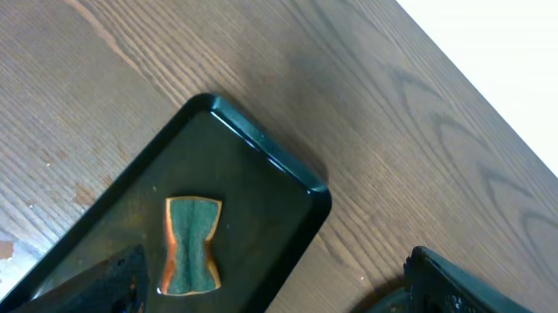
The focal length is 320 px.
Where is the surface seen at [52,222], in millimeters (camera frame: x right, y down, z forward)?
(-216, 63, 303)

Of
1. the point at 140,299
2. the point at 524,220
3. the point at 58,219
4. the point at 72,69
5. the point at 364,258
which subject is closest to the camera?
the point at 140,299

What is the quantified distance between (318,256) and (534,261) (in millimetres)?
350

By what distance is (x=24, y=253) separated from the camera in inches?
11.53

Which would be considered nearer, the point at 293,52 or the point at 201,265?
the point at 201,265

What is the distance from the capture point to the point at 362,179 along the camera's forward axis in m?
0.41

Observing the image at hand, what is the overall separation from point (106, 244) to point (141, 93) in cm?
15.9

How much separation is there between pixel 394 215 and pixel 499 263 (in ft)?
0.60

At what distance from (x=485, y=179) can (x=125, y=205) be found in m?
0.48

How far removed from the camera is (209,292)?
0.33 meters

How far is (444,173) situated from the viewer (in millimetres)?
451

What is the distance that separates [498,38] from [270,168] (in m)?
0.35

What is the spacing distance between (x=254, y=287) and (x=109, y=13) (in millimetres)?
342

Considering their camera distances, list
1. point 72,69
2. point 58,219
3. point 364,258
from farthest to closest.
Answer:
point 364,258
point 72,69
point 58,219

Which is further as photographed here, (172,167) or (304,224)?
(304,224)

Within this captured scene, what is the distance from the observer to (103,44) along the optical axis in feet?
1.12

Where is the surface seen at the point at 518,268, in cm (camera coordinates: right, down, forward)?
(34.6, 16.2, 46.4)

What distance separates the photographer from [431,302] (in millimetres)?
84

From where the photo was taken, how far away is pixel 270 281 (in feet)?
1.13

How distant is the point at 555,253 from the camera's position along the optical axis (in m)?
0.49

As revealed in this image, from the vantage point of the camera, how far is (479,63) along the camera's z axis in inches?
18.09

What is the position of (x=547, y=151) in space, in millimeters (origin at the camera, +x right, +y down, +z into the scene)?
(417, -9, 494)

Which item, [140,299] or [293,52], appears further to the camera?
[293,52]
